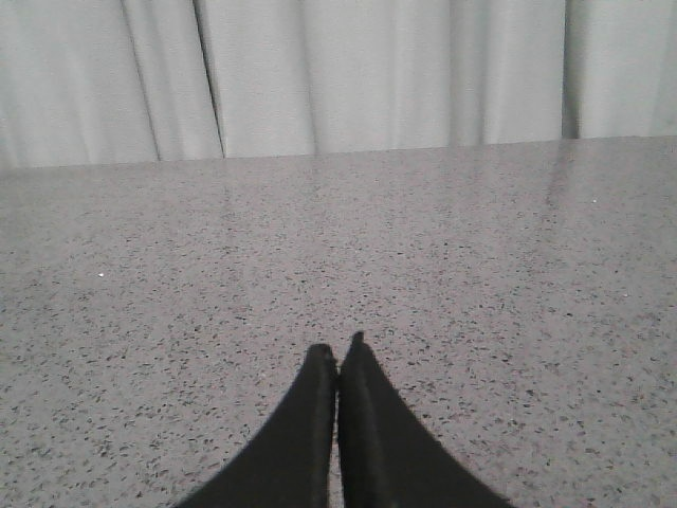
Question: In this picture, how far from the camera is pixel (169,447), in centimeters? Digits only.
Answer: 20.9

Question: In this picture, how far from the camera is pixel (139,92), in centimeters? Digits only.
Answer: 55.8

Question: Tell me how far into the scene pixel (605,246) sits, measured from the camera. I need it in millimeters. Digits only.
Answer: 361

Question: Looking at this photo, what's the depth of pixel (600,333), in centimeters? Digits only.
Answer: 26.8

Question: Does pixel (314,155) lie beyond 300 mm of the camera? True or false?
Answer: True

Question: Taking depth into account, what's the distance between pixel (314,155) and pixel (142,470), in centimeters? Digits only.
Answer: 44.2

